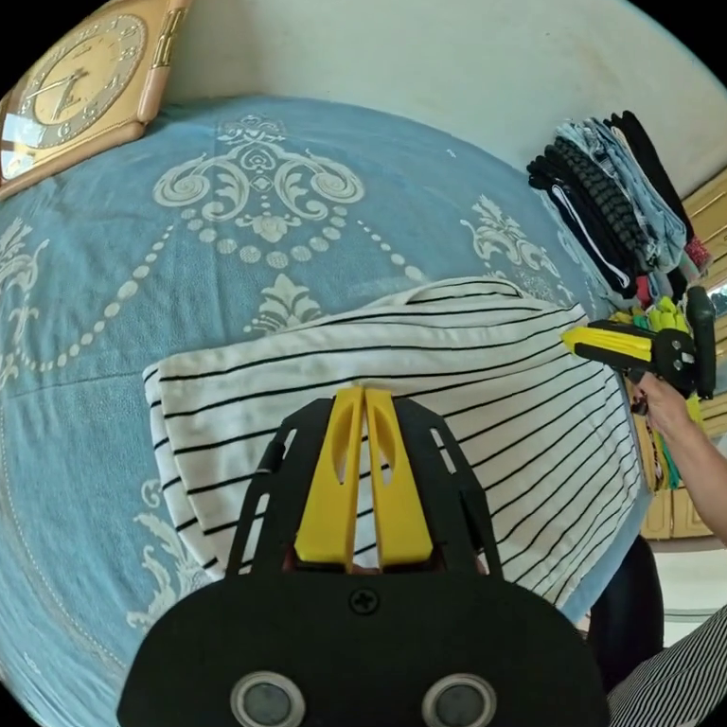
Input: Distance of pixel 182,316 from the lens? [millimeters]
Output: about 185 mm
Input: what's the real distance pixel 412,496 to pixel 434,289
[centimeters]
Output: about 24.1 cm
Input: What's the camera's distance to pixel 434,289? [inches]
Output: about 10.7 in
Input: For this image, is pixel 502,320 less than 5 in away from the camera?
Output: no
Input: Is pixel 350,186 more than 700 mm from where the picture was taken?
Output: no
